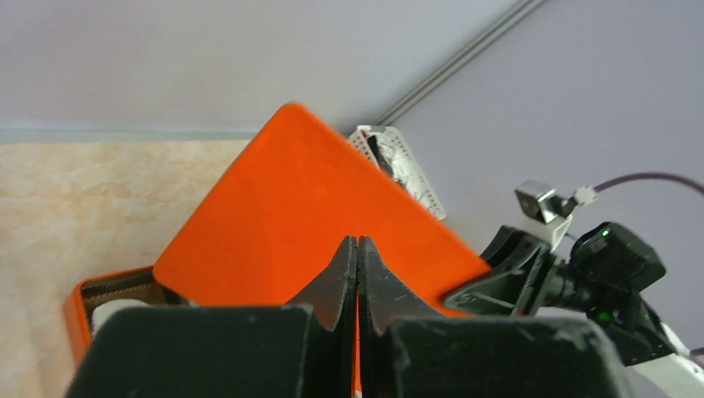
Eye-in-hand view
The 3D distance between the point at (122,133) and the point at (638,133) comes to 0.951 m.
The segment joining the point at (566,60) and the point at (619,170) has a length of 0.265 m.
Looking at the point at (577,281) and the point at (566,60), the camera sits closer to the point at (577,281).
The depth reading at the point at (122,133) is 0.539 m.
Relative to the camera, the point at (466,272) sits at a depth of 0.388 m.
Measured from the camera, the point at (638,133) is 0.725 m away.
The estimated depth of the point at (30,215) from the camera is 0.413 m.
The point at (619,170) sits 0.752 m from the camera.
